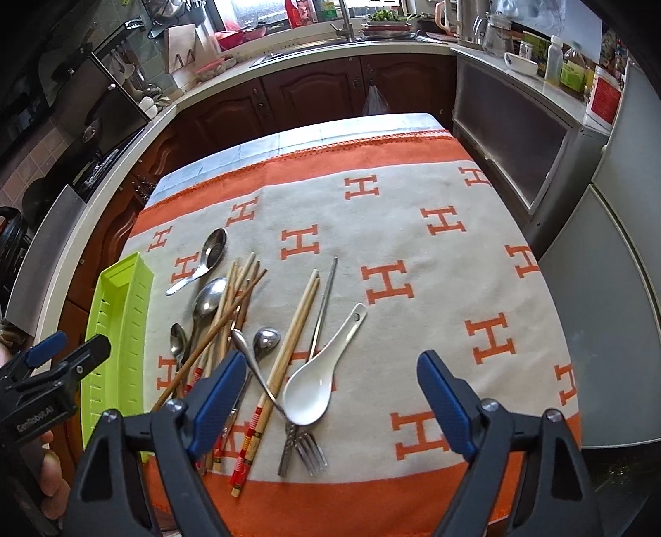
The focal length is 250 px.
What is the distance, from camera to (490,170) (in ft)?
2.137

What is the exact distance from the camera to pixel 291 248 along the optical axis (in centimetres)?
29.4

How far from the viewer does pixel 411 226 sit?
10.99 inches

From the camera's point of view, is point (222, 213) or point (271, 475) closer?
point (271, 475)

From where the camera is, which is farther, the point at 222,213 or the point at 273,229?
the point at 222,213

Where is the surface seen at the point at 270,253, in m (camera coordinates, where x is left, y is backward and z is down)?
(0.074, -0.296, -0.037)

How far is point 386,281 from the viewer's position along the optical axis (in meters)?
0.251

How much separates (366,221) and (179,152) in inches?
34.30

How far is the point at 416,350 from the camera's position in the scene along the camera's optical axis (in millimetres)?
213

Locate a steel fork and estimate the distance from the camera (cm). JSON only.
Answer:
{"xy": [308, 448], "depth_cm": 18.5}

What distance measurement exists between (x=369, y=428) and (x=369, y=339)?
8.1 centimetres

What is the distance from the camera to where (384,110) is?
30.84 inches

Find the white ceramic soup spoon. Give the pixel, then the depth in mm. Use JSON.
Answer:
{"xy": [318, 382], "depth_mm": 209}

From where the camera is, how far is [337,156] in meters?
0.371

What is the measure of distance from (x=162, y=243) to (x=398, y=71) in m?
0.942

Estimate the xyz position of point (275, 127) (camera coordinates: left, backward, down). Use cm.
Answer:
(22.3, -84.4, -62.1)

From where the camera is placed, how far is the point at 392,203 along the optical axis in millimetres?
302

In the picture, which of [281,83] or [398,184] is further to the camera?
[281,83]

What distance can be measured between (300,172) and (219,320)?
0.256 meters
